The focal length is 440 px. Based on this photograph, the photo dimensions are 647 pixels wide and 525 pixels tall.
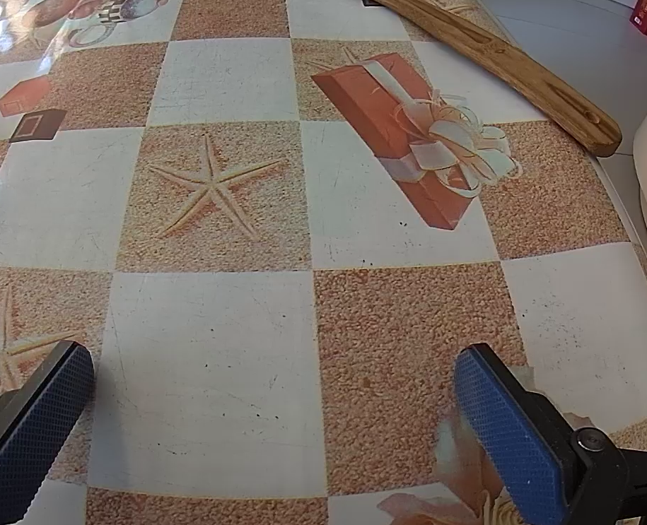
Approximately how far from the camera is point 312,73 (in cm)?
18.2

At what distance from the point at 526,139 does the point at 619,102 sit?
146.8cm

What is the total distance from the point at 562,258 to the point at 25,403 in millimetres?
164

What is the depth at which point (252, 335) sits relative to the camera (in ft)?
0.39

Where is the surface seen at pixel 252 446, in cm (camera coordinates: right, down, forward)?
(-1.7, 4.7, 10.4)

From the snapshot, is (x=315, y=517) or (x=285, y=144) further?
(x=285, y=144)

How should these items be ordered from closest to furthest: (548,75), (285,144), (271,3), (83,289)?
(83,289)
(285,144)
(548,75)
(271,3)

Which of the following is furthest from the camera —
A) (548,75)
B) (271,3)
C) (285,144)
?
(271,3)

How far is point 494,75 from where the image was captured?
0.626 ft

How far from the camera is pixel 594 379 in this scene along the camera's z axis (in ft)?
0.38

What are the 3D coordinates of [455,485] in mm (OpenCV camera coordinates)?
(36, 59, 101)

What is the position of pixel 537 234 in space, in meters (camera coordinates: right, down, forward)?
(0.078, -0.009, 0.145)

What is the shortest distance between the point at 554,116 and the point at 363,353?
13.7 cm

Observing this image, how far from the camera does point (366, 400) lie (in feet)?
0.37

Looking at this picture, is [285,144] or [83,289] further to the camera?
[285,144]

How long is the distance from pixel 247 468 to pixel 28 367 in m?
0.07

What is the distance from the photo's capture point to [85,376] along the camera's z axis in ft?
0.33

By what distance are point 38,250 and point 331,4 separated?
0.667 ft

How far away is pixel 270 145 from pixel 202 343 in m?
0.08

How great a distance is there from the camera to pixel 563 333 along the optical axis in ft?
0.41

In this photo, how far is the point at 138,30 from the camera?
0.636ft

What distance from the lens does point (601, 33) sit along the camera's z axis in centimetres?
148.8

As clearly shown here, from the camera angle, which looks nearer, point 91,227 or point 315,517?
point 315,517
